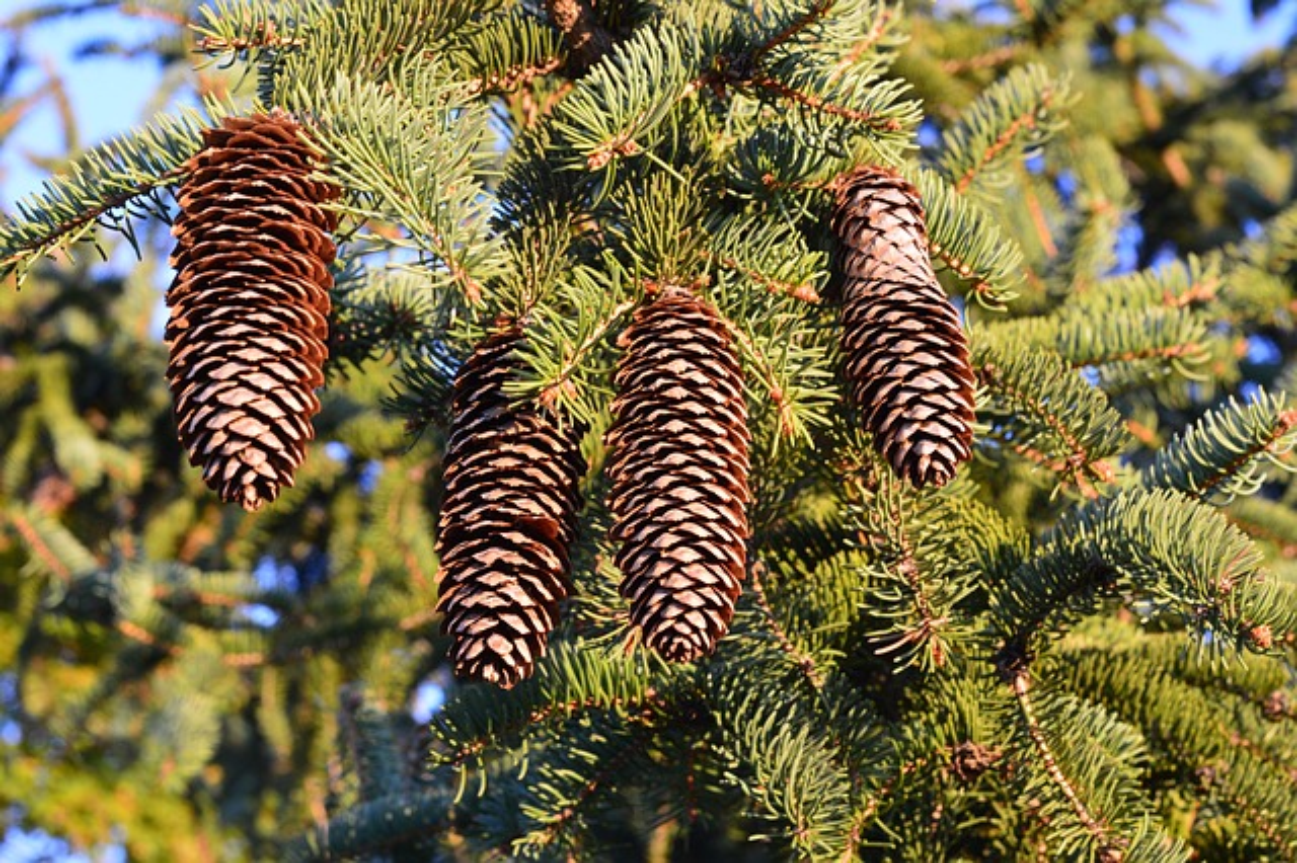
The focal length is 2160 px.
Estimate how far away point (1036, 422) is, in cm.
81.9
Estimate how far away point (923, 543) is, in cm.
77.6
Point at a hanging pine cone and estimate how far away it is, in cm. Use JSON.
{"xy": [248, 306], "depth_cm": 67.7}
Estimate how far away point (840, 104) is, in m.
0.743
